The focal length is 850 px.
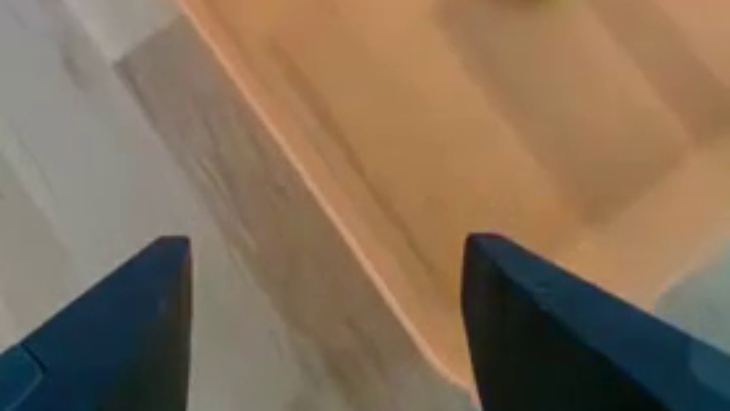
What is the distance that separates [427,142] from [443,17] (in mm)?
41

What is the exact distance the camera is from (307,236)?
264 mm

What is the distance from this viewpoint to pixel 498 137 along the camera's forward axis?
0.884 ft

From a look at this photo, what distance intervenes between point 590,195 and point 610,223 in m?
0.011

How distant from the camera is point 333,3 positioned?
0.877 ft

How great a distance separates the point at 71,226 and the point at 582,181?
15.9 cm

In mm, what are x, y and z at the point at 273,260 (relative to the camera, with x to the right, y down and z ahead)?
(-29, 17, 263)

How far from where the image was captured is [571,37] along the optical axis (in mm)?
272

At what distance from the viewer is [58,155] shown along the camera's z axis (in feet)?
0.850

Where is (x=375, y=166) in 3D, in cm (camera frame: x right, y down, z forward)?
(0.3, -1.3, 26.7)

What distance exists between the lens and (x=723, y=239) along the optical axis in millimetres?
271

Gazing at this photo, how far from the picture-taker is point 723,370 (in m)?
0.075

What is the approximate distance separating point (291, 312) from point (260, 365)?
0.018 meters

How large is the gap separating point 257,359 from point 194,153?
0.067 metres

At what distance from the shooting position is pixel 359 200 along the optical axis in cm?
26.6

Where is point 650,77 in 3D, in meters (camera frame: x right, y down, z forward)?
(0.088, -0.041, 0.273)

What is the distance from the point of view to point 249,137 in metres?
0.264

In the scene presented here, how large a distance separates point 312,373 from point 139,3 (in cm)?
12.9
